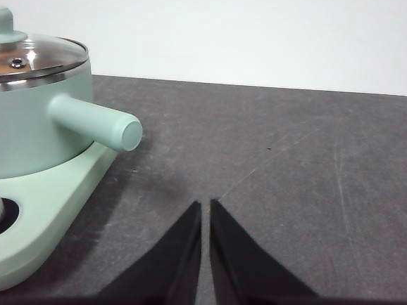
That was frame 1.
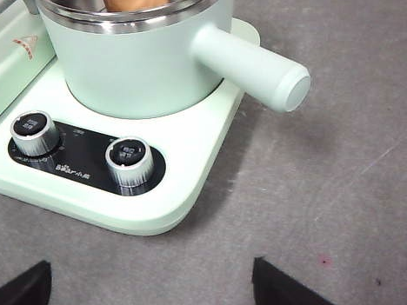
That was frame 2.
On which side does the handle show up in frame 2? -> Right
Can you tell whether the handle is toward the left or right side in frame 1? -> Left
